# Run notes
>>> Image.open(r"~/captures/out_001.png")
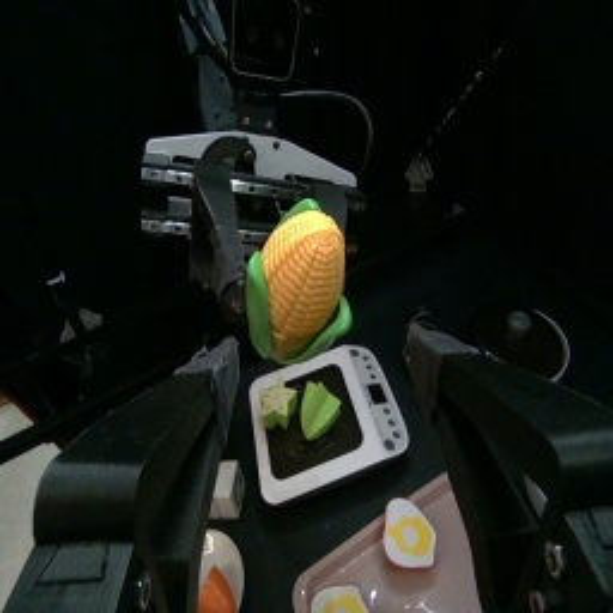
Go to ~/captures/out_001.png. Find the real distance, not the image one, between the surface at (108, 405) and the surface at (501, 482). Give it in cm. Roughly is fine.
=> roughly 65 cm
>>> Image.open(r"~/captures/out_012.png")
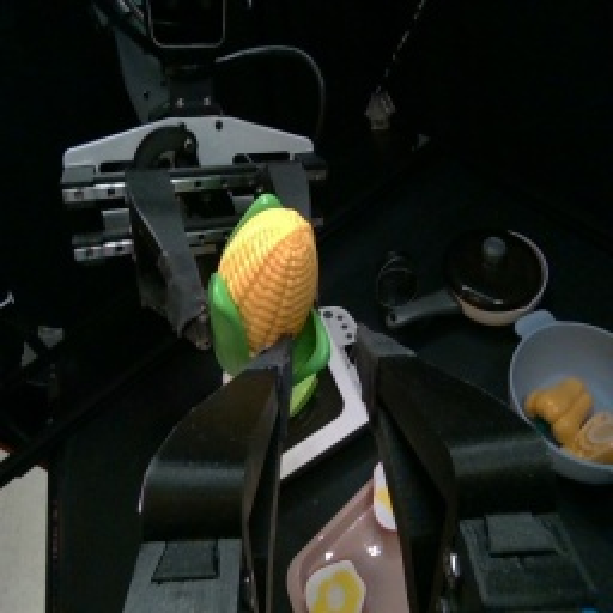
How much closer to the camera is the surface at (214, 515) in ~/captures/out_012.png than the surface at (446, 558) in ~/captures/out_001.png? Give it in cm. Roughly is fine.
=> 34 cm
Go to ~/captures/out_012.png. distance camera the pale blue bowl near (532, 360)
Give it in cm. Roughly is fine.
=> roughly 41 cm
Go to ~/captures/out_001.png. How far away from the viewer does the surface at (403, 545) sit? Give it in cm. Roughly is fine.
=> roughly 39 cm
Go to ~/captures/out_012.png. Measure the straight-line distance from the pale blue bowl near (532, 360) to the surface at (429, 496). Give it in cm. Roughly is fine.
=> roughly 37 cm
